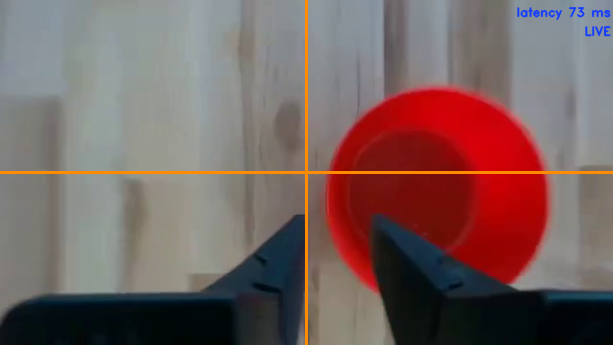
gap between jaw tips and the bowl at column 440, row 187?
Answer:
about 11.0 cm
